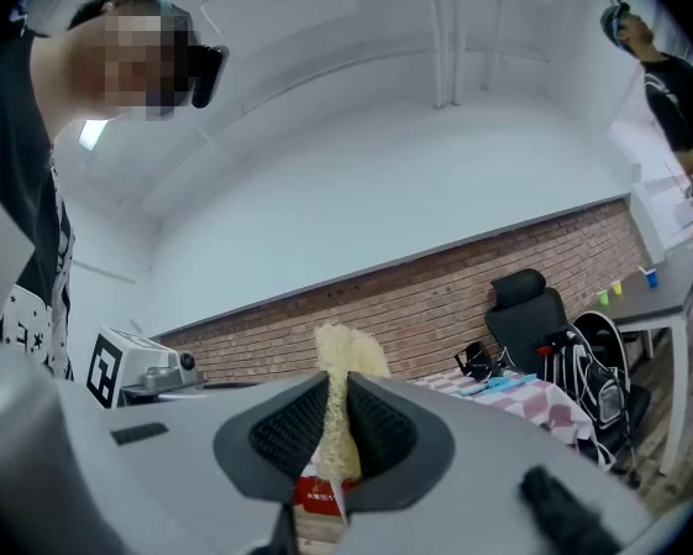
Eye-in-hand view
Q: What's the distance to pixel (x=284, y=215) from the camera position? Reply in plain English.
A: In camera coordinates, pixel (x=284, y=215) has a depth of 1.37 metres.
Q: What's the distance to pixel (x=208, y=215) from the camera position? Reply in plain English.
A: In camera coordinates, pixel (x=208, y=215) has a depth of 1.71 metres.
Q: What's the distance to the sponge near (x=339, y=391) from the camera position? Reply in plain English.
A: In camera coordinates, the sponge near (x=339, y=391) has a depth of 0.10 metres.
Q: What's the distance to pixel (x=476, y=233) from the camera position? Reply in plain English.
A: In camera coordinates, pixel (x=476, y=233) has a depth of 0.98 metres.
